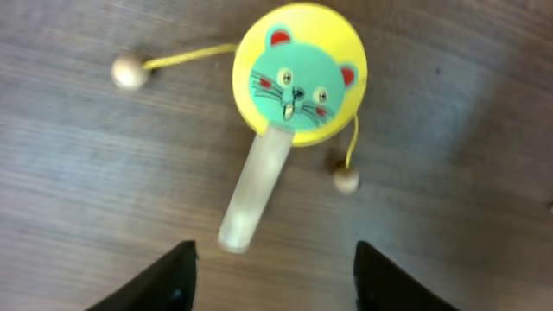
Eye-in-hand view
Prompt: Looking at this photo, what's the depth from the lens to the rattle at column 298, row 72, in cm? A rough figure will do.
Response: 10 cm.

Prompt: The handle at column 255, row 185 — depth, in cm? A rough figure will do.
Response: 11 cm.

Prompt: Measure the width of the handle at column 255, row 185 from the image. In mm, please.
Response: 15 mm.

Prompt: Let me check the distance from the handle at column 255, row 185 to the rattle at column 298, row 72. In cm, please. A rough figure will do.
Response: 5 cm.

